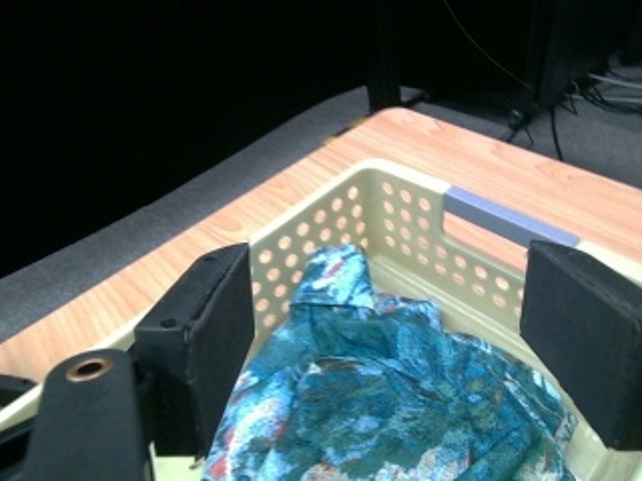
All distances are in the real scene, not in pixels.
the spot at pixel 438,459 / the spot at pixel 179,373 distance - 0.15 m
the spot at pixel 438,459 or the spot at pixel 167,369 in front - the spot at pixel 167,369
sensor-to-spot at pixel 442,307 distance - 0.29 m
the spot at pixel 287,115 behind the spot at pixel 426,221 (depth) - 1.39 m
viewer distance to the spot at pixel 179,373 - 0.07 m
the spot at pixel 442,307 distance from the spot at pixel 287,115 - 1.48 m
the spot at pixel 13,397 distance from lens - 0.29 m
